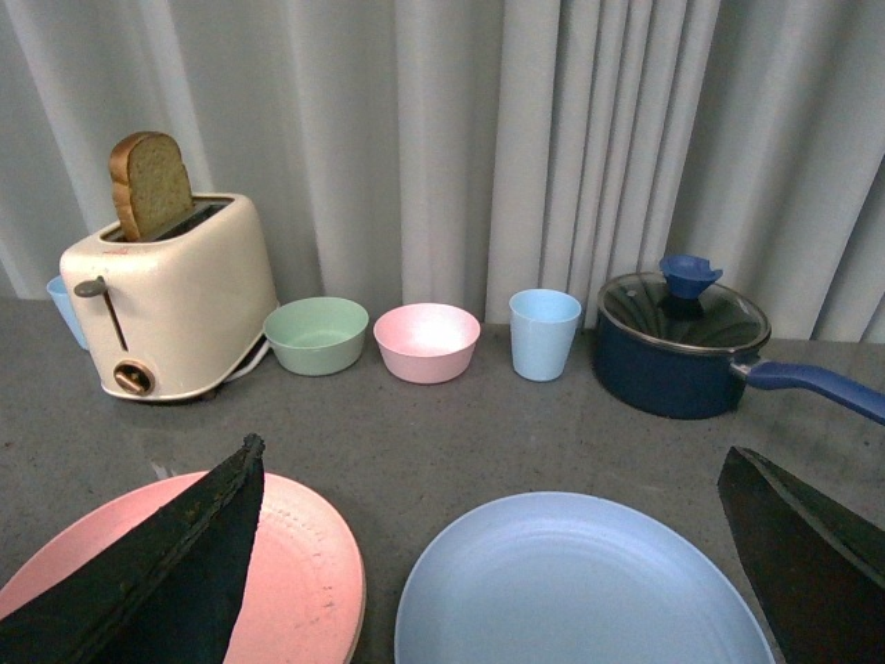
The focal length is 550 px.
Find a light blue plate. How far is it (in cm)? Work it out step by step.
Location: (539, 577)
Opposite edges: (408, 578), (726, 578)
Size in pixels = 726 - 408 = 318 px
Physical size ≈ 21.0 cm
Distance from the camera = focal length * physical size / size in pixels = 550 * 21.0 / 318 = 36.3 cm
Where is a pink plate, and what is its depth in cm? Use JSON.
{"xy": [306, 581], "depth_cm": 37.3}
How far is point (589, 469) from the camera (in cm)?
48.3
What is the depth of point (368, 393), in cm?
57.4
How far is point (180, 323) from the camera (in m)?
0.51
